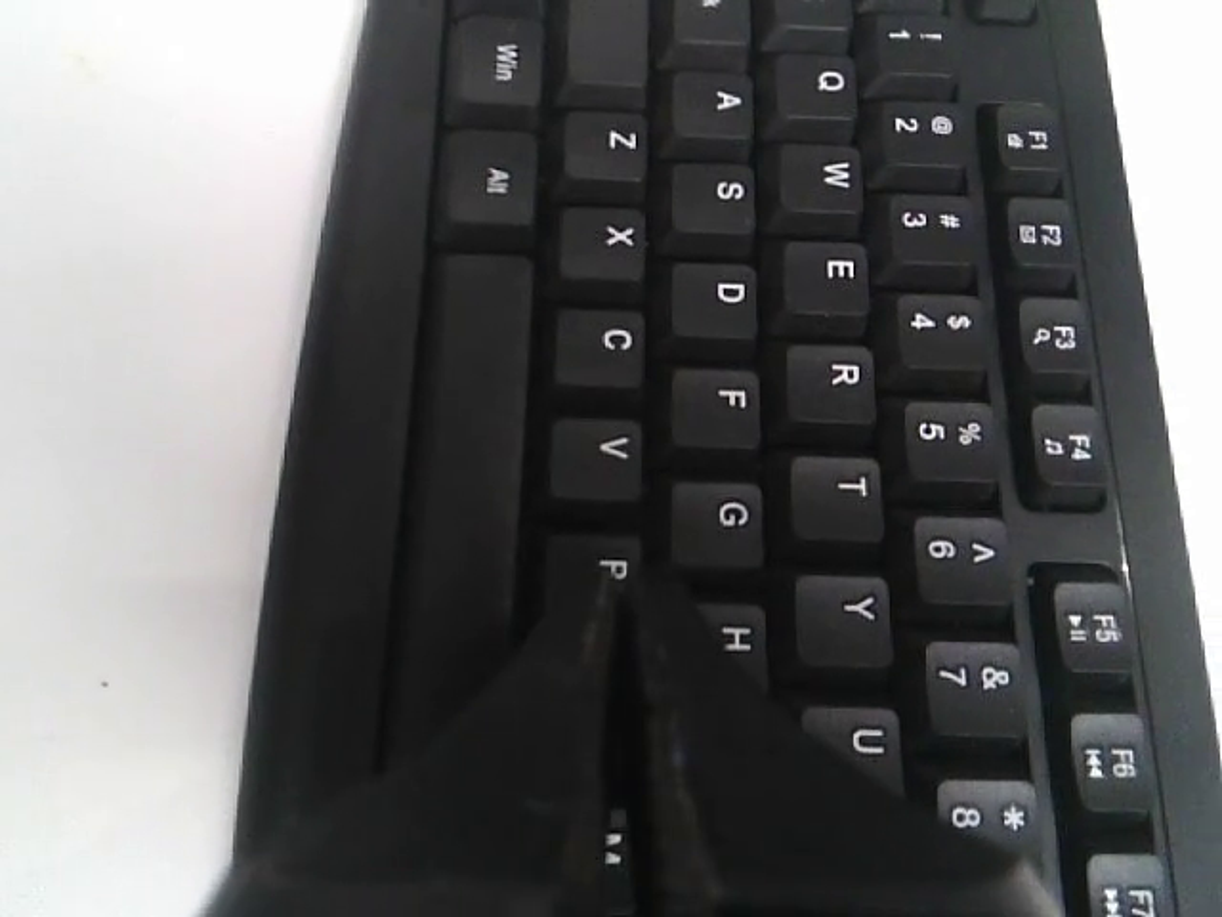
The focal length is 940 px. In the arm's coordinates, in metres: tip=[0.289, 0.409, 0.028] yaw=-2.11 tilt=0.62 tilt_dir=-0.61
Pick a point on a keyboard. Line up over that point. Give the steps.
Keyboard: at (745, 295)
Going straight down, the gripper lands at: (610, 685)
Offset right in the picture ≈ 0.023 m
Offset up in the picture ≈ 0.064 m
Picture right, in the arm's axes = (cos(yaw), sin(yaw)) = (cos(-2.11), sin(-2.11)) = (-0.513, -0.858)
Picture up, in the arm's axes = (-sin(yaw), cos(yaw)) = (0.858, -0.513)
Move = offset right × picture right + offset up × picture up = 0.023 × (-0.513, -0.858) + 0.064 × (0.858, -0.513) = (0.043, -0.053) m
New position = tip + move = (0.289, 0.409) + (0.043, -0.053) = (0.332, 0.356) m
Distance to move = √(0.043² + (-0.053)²) = 0.068 m
Lined up already (within 0.02 m)? 0.068 ≥ 0.02, so no
